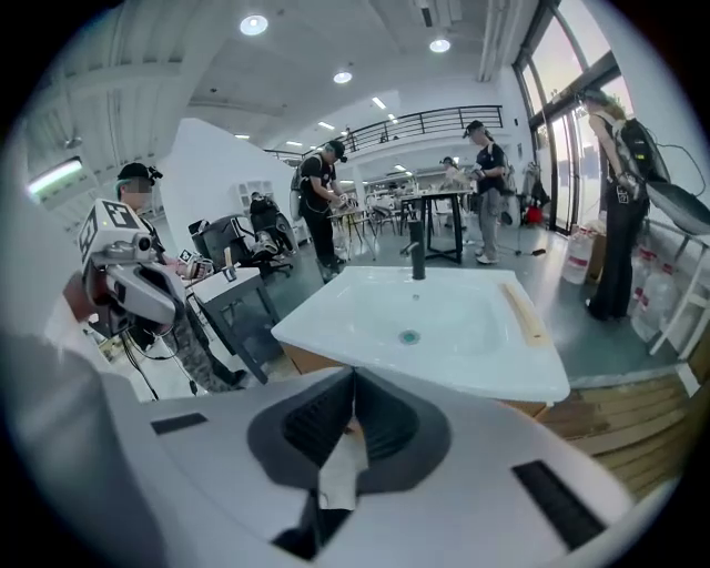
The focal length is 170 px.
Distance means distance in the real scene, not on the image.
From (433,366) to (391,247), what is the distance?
243.6 centimetres

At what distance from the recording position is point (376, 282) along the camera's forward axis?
0.555 meters

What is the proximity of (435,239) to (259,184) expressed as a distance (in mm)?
3985

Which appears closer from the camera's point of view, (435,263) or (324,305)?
(324,305)

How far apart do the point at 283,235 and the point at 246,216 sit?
747mm

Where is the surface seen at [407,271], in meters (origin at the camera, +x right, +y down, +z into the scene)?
(0.173, -0.042, 0.562)

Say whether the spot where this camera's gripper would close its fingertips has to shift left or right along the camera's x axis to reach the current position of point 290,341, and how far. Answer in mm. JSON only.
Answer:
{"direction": "left", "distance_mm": 153}

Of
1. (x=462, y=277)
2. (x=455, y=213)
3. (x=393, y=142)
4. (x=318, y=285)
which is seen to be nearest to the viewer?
(x=462, y=277)

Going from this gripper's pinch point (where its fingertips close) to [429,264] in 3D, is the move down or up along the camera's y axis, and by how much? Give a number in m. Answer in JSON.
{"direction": "up", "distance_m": 0.255}

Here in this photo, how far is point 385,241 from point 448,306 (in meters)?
2.719

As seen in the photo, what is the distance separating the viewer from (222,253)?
6.329 ft

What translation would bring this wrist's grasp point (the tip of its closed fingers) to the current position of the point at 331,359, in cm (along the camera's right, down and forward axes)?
(-4.7, 10.4, 21.7)

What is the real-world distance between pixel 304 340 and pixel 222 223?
2488 mm

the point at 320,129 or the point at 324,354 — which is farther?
the point at 320,129

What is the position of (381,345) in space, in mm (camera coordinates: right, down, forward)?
(44, 117, 303)

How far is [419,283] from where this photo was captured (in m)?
0.492

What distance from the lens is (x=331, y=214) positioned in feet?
5.935

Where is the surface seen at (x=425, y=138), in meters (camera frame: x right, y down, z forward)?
(2.085, -4.462, 3.974)

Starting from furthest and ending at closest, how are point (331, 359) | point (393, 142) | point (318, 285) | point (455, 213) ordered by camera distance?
point (393, 142) > point (318, 285) > point (455, 213) > point (331, 359)

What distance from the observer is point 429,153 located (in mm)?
4288

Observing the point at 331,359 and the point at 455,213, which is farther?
the point at 455,213

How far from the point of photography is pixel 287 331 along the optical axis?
0.394m

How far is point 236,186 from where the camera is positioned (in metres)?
2.812

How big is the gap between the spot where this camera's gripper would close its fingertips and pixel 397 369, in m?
0.180

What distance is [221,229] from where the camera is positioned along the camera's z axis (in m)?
1.854

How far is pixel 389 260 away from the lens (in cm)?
210.1

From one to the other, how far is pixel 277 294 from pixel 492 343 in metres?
2.013
